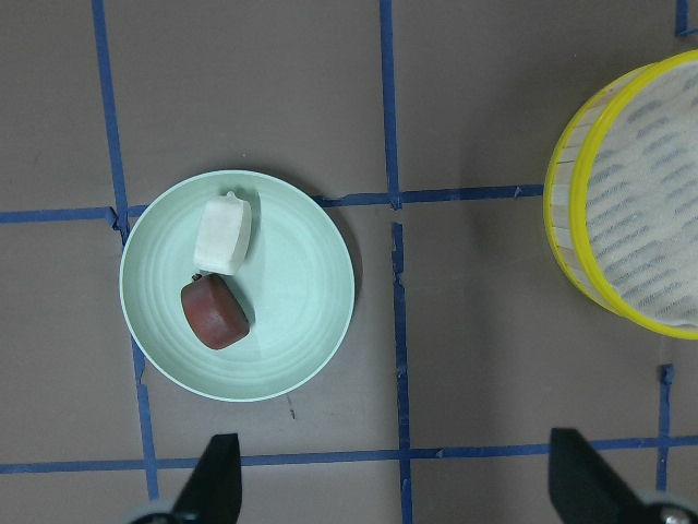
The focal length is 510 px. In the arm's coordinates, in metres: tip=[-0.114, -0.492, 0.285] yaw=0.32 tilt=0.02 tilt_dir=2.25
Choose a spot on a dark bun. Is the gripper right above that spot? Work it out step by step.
Dark bun: pixel (216, 311)
Going straight down, the gripper lands at: (370, 295)
Gap right in the picture ≈ -0.129 m
Gap up in the picture ≈ -0.004 m
Picture right, in the arm's axes = (cos(yaw), sin(yaw)) = (cos(0.32), sin(0.32)) = (0.949, 0.315)
Picture up, in the arm's axes = (-sin(yaw), cos(yaw)) = (-0.315, 0.949)
Move = gap right × picture right + gap up × picture up = -0.129 × (0.949, 0.315) + (-0.004) × (-0.315, 0.949) = (-0.121, -0.044) m
New position = tip + move = (-0.114, -0.492) + (-0.121, -0.044) = (-0.235, -0.536) m
Distance to move = √((-0.121)² + (-0.044)²) = 0.129 m
Lined up (within 0.02 m)? 0.129 ≥ 0.02, so no
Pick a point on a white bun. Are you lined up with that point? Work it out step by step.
White bun: pixel (221, 234)
Going straight down, the gripper lands at: (370, 295)
Gap right in the picture ≈ -0.121 m
Gap up in the picture ≈ 0.060 m
Picture right, in the arm's axes = (cos(yaw), sin(yaw)) = (cos(0.32), sin(0.32)) = (0.949, 0.315)
Picture up, in the arm's axes = (-sin(yaw), cos(yaw)) = (-0.315, 0.949)
Move = gap right × picture right + gap up × picture up = -0.121 × (0.949, 0.315) + 0.060 × (-0.315, 0.949) = (-0.134, 0.019) m
New position = tip + move = (-0.114, -0.492) + (-0.134, 0.019) = (-0.248, -0.473) m
Distance to move = √((-0.134)² + 0.019²) = 0.135 m
Lined up (within 0.02 m)? 0.135 ≥ 0.02, so no
